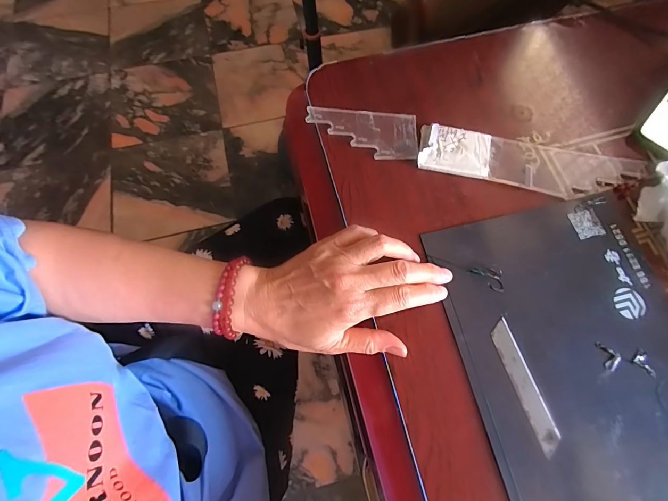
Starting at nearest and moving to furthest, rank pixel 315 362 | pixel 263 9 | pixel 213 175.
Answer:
pixel 315 362 < pixel 213 175 < pixel 263 9

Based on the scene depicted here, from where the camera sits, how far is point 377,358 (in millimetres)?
660

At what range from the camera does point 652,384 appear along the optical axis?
0.911 feet

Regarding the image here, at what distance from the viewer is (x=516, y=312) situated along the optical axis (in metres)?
0.301

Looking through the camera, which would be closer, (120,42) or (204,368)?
(204,368)

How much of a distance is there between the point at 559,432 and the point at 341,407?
2.656 feet

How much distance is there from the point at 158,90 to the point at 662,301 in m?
1.770

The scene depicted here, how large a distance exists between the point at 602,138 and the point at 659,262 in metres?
0.149

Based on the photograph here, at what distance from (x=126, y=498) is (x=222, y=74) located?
164.8 centimetres

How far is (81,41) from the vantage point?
5.374ft

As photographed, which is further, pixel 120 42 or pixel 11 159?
pixel 120 42

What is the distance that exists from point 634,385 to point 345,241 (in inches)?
10.77

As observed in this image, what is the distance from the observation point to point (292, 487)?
0.943 meters

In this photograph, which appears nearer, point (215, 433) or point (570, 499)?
point (570, 499)

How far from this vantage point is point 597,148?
1.172 ft

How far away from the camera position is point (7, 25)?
1652 millimetres

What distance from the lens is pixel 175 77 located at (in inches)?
59.61

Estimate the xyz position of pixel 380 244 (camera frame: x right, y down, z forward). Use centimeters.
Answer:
(3.9, -0.5, 27.8)

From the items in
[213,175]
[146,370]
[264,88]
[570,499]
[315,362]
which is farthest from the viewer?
[264,88]

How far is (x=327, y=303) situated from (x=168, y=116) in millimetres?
1453

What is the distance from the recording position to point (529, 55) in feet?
1.312

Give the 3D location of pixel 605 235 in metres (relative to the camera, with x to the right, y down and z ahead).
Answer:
(0.272, -0.015, 0.324)

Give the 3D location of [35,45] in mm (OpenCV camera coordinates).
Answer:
(-1405, -974, 1650)
